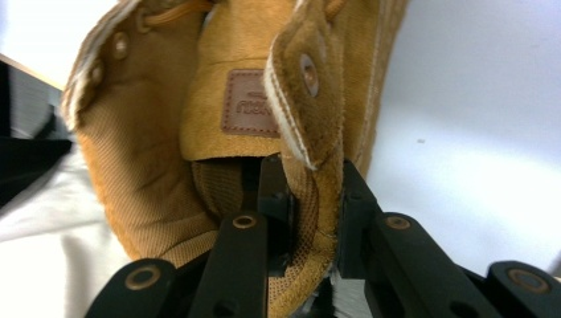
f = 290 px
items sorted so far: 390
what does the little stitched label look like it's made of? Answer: it looks like brown leather or something similar.
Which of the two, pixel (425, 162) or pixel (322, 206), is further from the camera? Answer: Farther: pixel (425, 162)
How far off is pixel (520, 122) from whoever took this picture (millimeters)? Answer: Maybe 177 millimetres.
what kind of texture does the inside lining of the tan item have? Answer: ribbed, woven-looking fabric
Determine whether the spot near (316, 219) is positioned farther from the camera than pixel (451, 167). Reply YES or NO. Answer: NO.
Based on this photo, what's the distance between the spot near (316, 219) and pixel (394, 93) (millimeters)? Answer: I'd say 145 millimetres.
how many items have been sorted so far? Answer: 390 items
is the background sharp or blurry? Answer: pretty blurry
